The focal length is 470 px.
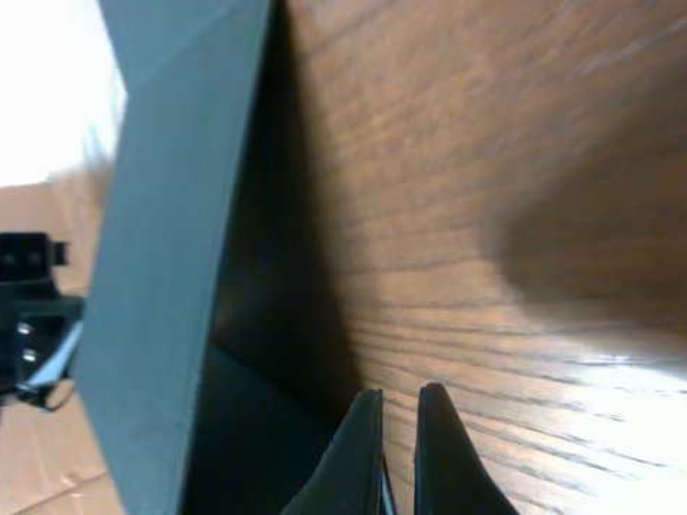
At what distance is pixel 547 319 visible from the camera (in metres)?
0.09

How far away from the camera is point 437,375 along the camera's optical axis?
13.1 centimetres

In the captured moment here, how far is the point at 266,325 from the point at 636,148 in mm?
183

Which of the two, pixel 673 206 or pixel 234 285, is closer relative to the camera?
pixel 673 206

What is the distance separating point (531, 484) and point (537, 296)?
5.3 cm

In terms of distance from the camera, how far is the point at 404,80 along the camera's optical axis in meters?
0.10

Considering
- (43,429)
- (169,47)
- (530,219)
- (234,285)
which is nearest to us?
(530,219)

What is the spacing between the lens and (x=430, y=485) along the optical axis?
6.1 centimetres

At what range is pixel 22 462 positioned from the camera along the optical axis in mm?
926

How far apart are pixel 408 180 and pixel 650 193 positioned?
55 mm

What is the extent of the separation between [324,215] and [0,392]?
35.1 centimetres

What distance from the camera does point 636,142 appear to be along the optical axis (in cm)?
6.9

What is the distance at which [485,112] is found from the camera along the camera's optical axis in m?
0.09

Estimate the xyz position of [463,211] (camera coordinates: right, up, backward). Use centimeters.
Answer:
(2.7, 1.0, -10.3)

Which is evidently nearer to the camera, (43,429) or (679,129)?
(679,129)

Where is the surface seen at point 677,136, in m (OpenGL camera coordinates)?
(0.049, 0.018, -0.065)

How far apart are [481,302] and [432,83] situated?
0.166 feet

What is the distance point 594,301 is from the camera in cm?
8.4

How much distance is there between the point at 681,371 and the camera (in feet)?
0.25

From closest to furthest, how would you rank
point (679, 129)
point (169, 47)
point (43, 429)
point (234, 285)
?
point (679, 129)
point (169, 47)
point (234, 285)
point (43, 429)

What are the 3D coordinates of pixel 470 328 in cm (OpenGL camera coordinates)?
(3.2, -1.8, -11.3)

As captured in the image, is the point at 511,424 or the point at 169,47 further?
the point at 169,47
